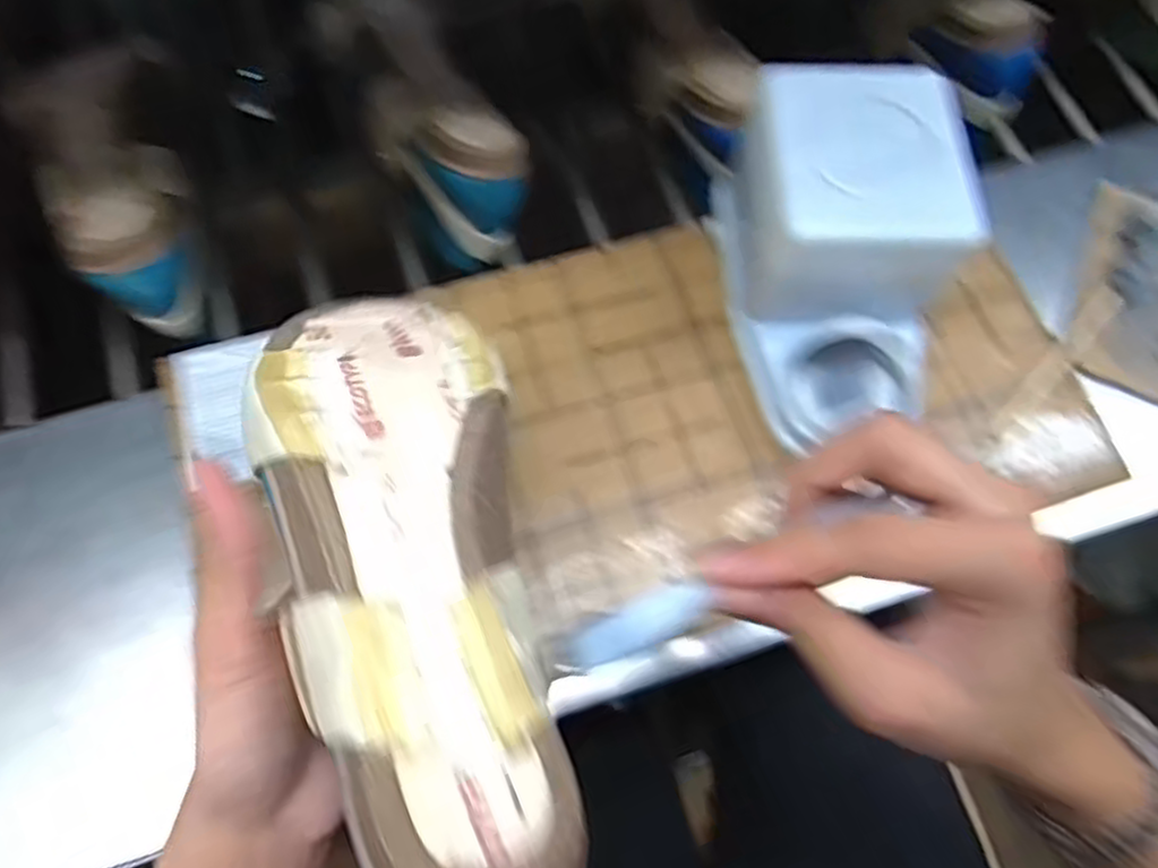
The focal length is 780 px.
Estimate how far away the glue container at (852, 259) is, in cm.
41.1
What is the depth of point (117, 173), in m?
0.457
